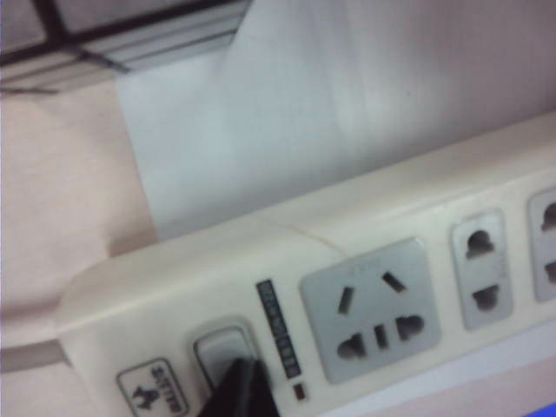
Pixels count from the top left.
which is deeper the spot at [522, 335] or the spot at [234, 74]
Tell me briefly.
The spot at [522, 335] is further away.
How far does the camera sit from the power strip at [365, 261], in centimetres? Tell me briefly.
Its depth is about 10.0 cm.
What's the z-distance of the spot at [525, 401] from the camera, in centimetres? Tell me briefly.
17.5 cm.
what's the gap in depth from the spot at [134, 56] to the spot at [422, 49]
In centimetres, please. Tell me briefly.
4.0 cm more distance.
